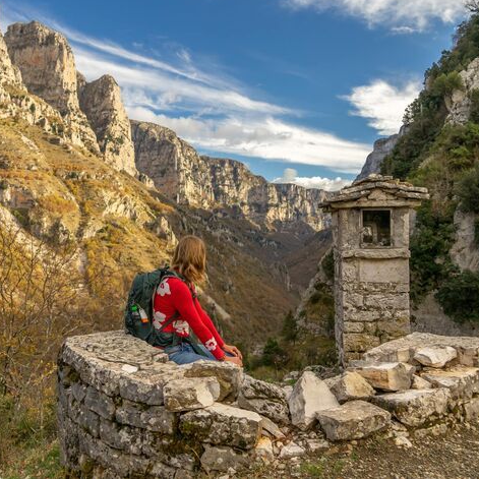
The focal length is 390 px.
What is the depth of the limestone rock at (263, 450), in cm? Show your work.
Endpoints: (265, 436), (265, 463)
Physical span ≈ 20.6 cm
Span in the image = 463 - 436 = 27 px
Depth = focal length × physical span / span in the image = 390 × 20.6 / 27 = 297.6 cm
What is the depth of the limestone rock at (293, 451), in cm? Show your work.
Endpoints: (278, 455), (305, 450)
Physical span ≈ 21.3 cm
Span in the image = √((305 - 278)² + (455 - 450)²) = 27 px
Depth = focal length × physical span / span in the image = 390 × 21.3 / 27 = 307.7 cm
